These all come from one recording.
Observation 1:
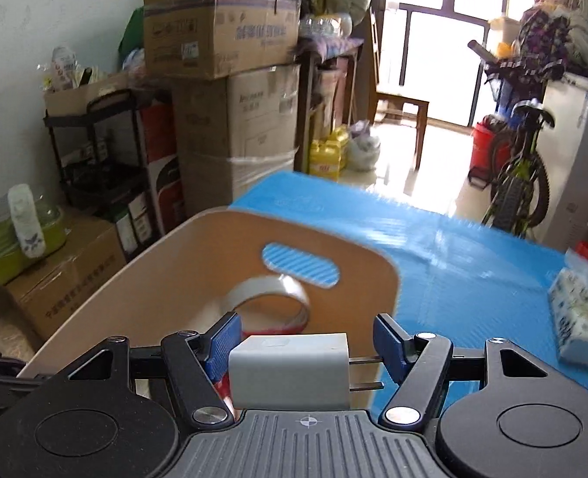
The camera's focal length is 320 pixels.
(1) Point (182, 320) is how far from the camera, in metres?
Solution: 0.311
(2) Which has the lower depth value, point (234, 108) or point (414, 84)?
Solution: point (234, 108)
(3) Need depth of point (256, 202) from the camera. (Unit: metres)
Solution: 0.554
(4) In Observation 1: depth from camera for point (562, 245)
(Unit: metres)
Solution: 1.107
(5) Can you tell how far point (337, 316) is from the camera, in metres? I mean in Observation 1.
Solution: 0.310
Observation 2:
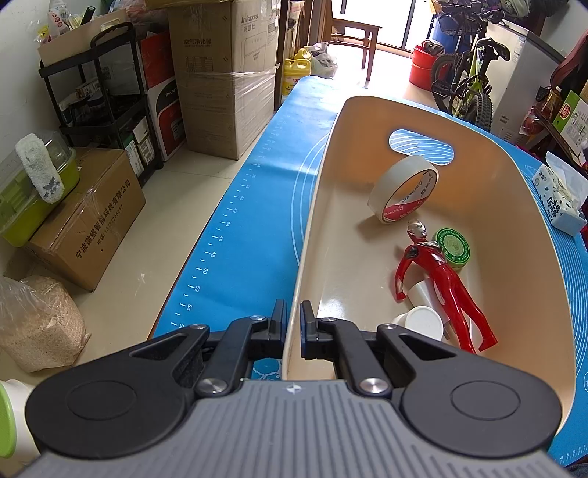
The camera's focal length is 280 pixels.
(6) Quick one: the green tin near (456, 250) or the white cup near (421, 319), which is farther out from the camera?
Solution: green tin
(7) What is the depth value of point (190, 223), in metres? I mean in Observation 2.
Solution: 0.824
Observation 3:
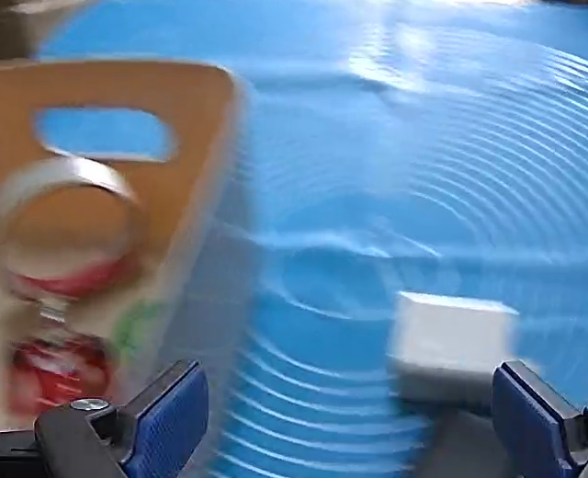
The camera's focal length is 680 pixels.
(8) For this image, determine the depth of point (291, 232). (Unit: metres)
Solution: 0.391
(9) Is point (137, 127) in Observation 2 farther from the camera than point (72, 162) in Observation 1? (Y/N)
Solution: N.
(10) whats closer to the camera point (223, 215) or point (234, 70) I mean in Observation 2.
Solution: point (223, 215)
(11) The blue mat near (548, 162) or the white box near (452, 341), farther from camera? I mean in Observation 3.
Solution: blue mat
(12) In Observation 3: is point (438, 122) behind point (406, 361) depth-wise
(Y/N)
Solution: Y.
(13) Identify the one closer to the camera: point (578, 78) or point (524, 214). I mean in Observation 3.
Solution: point (524, 214)
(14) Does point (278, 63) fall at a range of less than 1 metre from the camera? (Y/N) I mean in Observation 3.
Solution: Y.
